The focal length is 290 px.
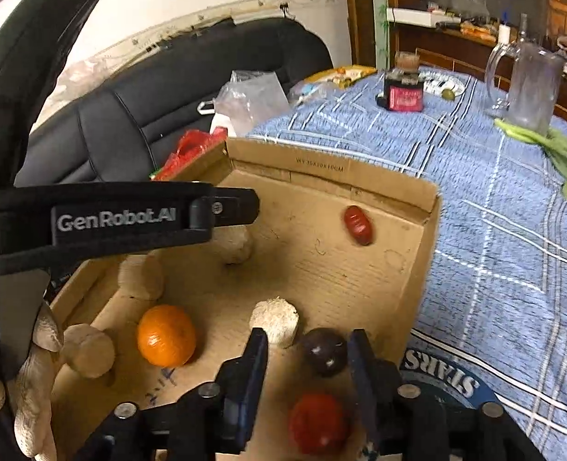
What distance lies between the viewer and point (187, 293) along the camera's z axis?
0.188 metres

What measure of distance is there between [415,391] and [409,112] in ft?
1.214

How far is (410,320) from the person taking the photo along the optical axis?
12.5 cm

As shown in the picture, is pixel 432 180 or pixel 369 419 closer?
pixel 369 419

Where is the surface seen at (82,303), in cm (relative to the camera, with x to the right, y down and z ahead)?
(-15.5, 5.0, 17.2)

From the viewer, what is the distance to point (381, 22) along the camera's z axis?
1.076 m

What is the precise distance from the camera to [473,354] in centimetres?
13.2

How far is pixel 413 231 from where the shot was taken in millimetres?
203

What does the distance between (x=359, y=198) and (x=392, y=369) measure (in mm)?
164

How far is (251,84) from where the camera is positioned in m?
0.684

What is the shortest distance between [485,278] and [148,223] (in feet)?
0.679

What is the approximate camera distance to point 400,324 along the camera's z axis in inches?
5.52

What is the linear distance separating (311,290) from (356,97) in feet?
1.077

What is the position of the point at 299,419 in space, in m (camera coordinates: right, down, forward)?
(0.006, 0.084, 0.107)

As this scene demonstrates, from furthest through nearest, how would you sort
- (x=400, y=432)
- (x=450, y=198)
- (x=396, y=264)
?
(x=450, y=198) > (x=396, y=264) > (x=400, y=432)

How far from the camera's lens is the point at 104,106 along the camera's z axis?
772 millimetres

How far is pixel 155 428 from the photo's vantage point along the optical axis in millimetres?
62

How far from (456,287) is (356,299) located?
0.074 m

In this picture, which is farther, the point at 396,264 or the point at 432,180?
the point at 432,180

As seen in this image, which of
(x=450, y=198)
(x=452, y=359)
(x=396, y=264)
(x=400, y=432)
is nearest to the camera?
(x=400, y=432)

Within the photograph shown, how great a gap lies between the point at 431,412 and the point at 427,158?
0.260 metres

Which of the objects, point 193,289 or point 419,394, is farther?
point 193,289

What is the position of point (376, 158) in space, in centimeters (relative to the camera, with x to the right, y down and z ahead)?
(8.9, -7.2, 26.1)
